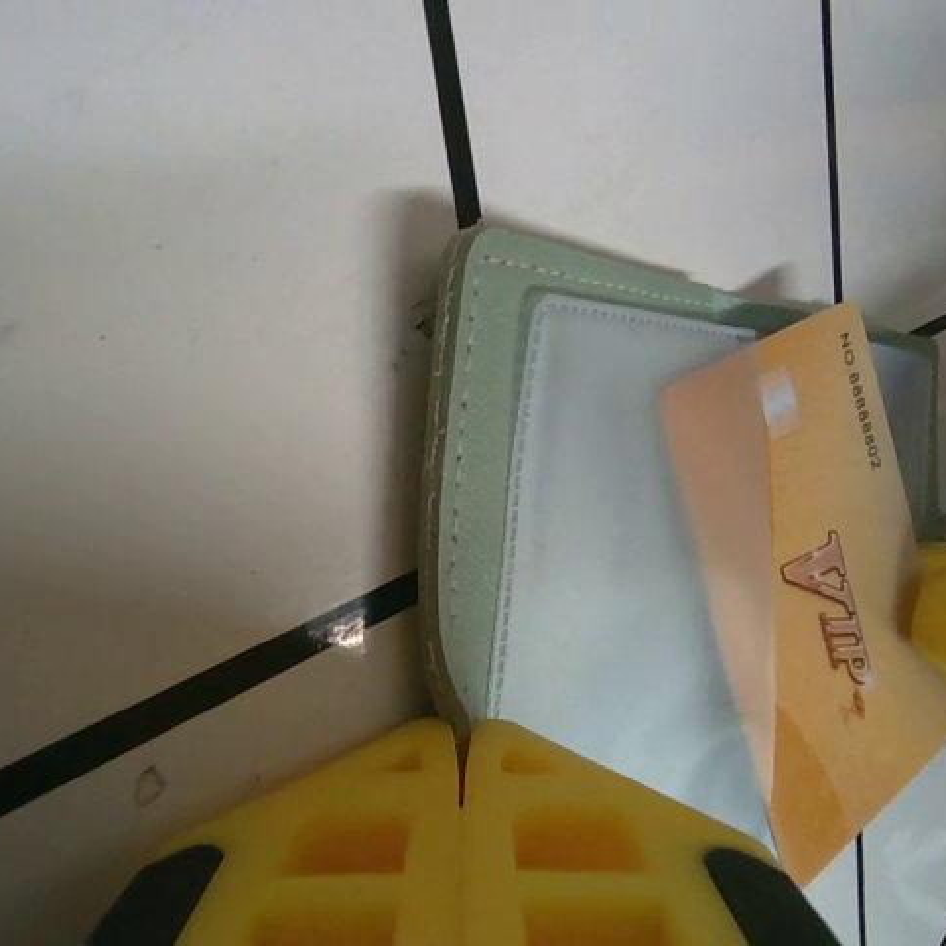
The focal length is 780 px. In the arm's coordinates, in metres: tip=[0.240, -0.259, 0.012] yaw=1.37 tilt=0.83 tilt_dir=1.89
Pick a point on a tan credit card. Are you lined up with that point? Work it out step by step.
Tan credit card: at (785, 464)
Going straight down, the gripper lands at: (442, 751)
Error right in the picture ~ 0.060 m
Error up in the picture ~ 0.034 m
Picture right, in the arm's axes = (cos(yaw), sin(yaw)) = (cos(1.37), sin(1.37)) = (0.199, 0.980)
Picture up, in the arm's axes = (-sin(yaw), cos(yaw)) = (-0.980, 0.199)
Move = error right * picture right + error up * picture up = 0.060 * (0.199, 0.980) + 0.034 * (-0.980, 0.199) = (-0.021, 0.066) m
New position = tip + move = (0.240, -0.259) + (-0.021, 0.066) = (0.219, -0.193) m
Length of the move = sqrt((-0.021)**2 + 0.066**2) = 0.069 m
Lined up (within 0.02 m)? 0.069 >= 0.02, so no
